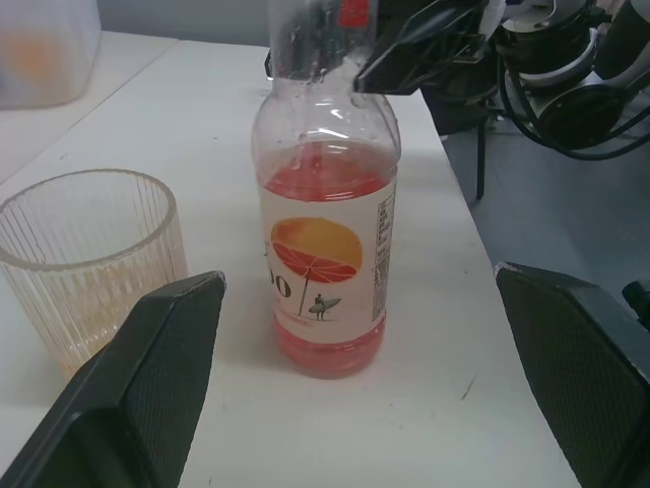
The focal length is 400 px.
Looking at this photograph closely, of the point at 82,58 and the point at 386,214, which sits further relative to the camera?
the point at 82,58

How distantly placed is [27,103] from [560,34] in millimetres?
497

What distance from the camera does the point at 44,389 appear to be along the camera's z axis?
0.679 feet

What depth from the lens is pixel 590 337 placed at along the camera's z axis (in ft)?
0.217

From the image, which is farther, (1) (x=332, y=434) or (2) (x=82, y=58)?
(2) (x=82, y=58)

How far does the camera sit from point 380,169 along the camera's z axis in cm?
16.4

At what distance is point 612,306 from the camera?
6.9 cm

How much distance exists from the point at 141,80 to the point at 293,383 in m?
0.503

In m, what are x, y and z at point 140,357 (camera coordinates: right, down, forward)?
(-0.028, 0.017, 0.061)

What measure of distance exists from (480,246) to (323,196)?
20.9 centimetres

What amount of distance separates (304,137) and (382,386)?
144 mm

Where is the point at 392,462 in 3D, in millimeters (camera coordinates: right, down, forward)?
(33, 106, 193)

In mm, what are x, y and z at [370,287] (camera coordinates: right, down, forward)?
(22, 21, 193)

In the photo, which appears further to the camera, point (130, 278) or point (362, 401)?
point (362, 401)

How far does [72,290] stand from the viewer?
0.148 meters

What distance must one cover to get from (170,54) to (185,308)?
665 millimetres

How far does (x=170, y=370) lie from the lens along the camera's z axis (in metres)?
0.068

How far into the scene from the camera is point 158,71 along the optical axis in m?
0.575

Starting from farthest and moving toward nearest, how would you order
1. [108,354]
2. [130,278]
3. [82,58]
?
[82,58], [130,278], [108,354]

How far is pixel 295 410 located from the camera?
210 millimetres

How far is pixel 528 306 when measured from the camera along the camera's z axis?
0.283ft

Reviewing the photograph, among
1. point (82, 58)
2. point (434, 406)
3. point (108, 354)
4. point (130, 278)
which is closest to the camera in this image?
point (108, 354)

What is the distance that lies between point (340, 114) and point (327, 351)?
0.388 ft
